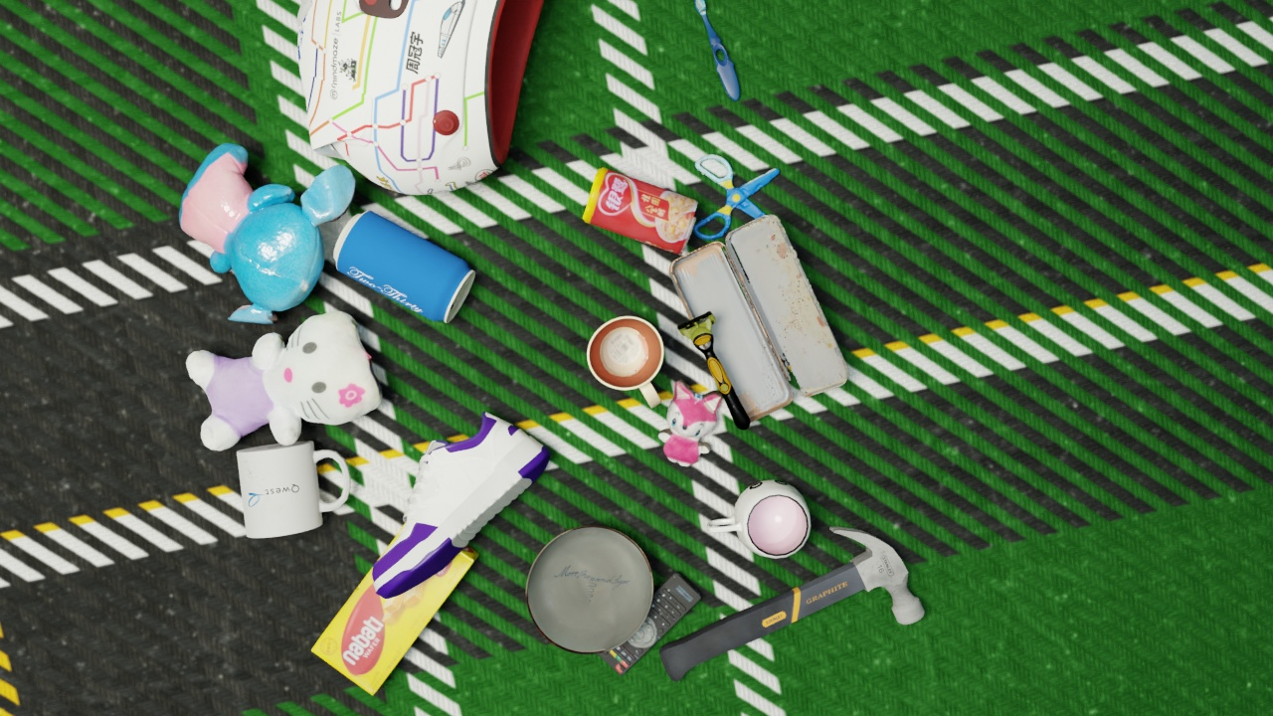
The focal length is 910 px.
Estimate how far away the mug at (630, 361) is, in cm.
104.9
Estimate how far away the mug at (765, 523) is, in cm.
107.1
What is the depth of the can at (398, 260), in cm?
105.0
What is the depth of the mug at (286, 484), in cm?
105.4
